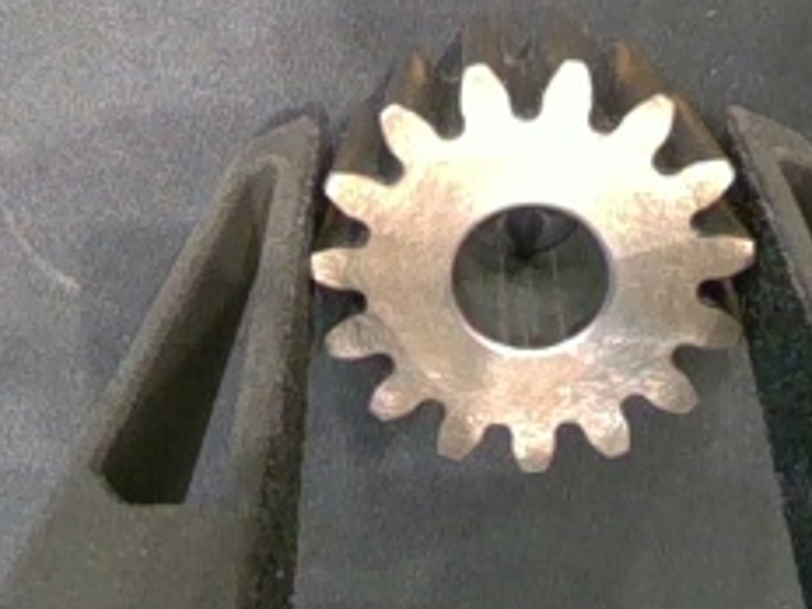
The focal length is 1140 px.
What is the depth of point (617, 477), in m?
0.146
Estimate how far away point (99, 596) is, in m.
0.070
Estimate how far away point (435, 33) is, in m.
0.128
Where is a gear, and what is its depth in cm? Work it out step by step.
Location: (530, 173)
Opposite edges: (502, 423), (567, 62)
Apparent size = √((567 - 502)² + (423 - 62)²) = 367 px
Real size ≈ 3.7 cm
Depth = focal length × real size / apparent size = 1140 × 3.7 / 367 = 11.5 cm
